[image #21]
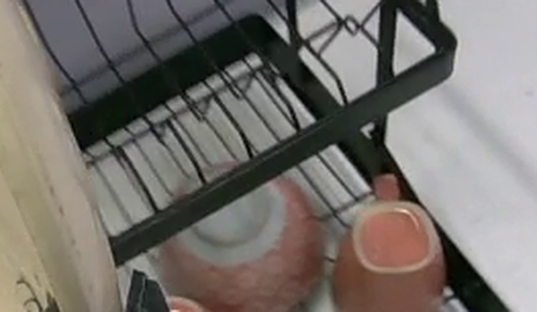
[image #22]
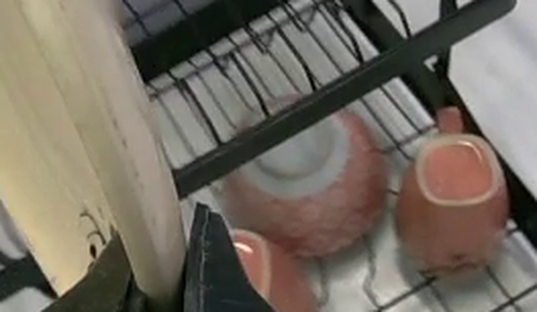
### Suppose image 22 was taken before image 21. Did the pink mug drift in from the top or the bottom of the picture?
the top

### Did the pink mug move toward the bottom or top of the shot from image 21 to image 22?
top

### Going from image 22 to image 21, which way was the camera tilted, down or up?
up

